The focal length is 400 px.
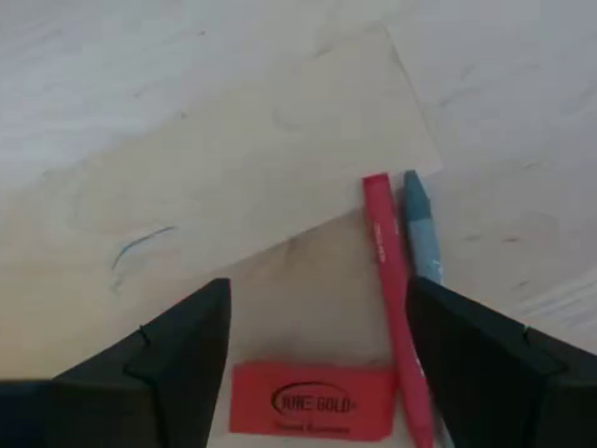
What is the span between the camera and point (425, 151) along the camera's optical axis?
12.5 centimetres

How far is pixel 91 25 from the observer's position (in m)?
0.119

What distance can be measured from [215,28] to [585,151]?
0.120m

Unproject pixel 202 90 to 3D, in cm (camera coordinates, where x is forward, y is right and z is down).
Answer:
(12.1, -2.9, -4.0)

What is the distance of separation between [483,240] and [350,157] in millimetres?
49

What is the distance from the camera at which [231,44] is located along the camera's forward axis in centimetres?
12.1

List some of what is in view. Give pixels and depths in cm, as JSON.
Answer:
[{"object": "red eraser", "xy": [311, 401], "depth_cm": 12.1}, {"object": "grey crayon", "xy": [419, 230], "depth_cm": 12.1}, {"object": "red crayon", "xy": [388, 299], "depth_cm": 12.3}]

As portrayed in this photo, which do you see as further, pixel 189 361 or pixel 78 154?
pixel 78 154

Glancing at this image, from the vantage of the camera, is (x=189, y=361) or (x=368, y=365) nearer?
(x=189, y=361)

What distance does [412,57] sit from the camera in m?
0.124

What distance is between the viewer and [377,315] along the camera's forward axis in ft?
0.408

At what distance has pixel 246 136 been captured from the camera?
0.122 m

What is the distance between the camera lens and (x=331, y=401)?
12.1cm

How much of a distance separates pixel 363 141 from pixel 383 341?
6.2 centimetres

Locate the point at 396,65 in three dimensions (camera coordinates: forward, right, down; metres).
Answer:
(0.124, 0.030, -0.048)

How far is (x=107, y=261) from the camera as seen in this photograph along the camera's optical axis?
0.120 meters

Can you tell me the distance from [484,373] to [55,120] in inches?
5.15
